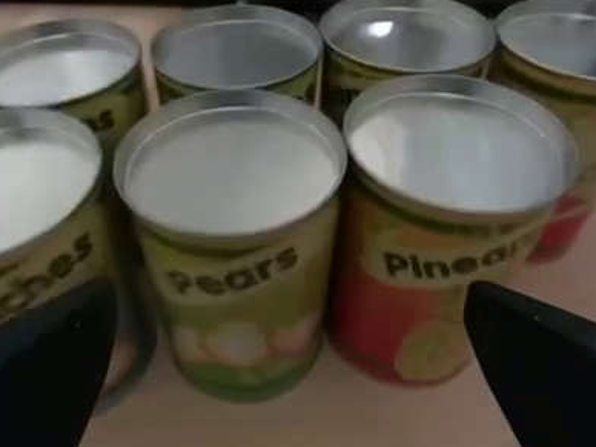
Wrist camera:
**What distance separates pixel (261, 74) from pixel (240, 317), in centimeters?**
9.2

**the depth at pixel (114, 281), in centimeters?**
16.0

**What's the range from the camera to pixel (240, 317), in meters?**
0.156

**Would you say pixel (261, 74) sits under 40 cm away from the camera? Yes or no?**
Yes

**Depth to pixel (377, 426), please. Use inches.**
7.8

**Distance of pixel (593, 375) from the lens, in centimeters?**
7.7

